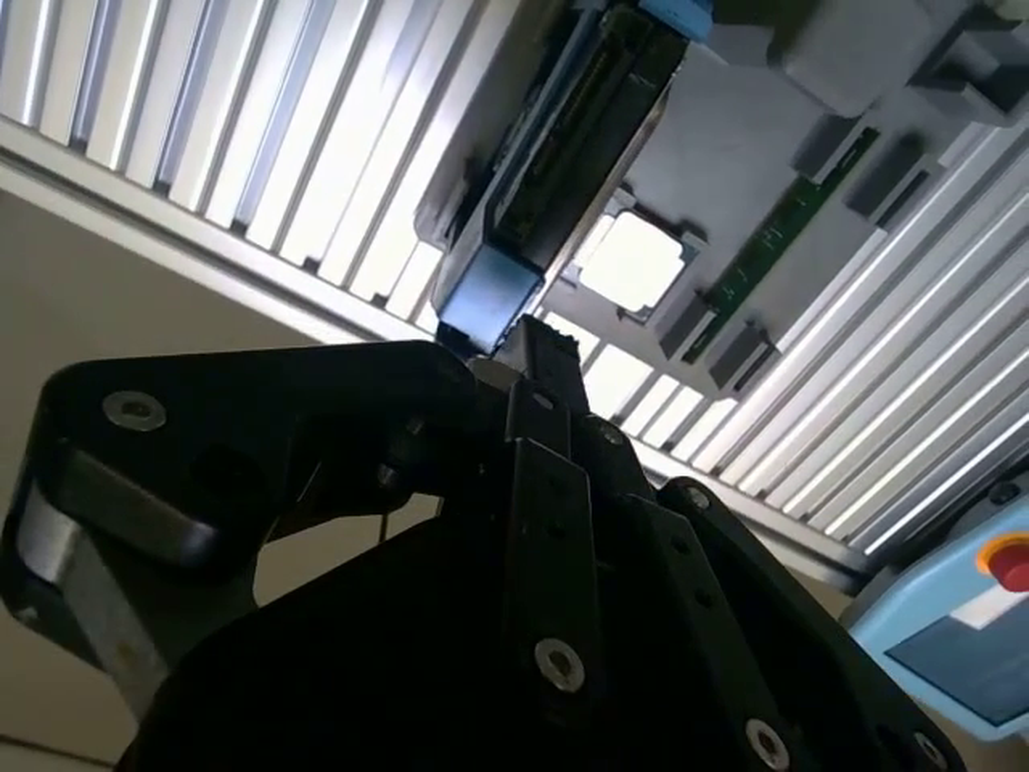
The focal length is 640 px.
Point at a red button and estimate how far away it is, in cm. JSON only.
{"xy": [1008, 563], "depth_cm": 37.6}
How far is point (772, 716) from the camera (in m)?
0.071
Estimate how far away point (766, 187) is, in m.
0.307
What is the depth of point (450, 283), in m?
0.182
